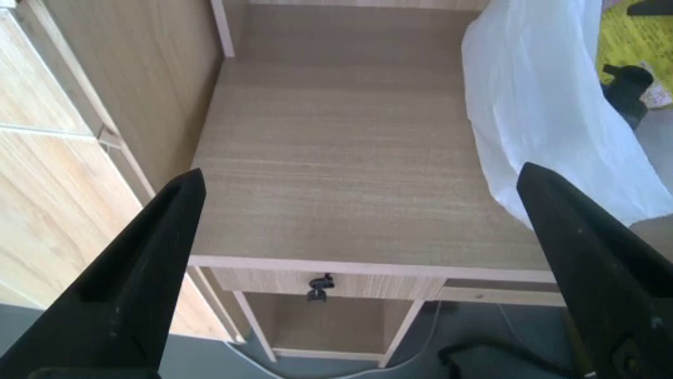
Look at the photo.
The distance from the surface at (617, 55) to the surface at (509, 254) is 24.2 cm.
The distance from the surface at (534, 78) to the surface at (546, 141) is 6.3 cm.
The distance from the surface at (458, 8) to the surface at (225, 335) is 81.1 cm.
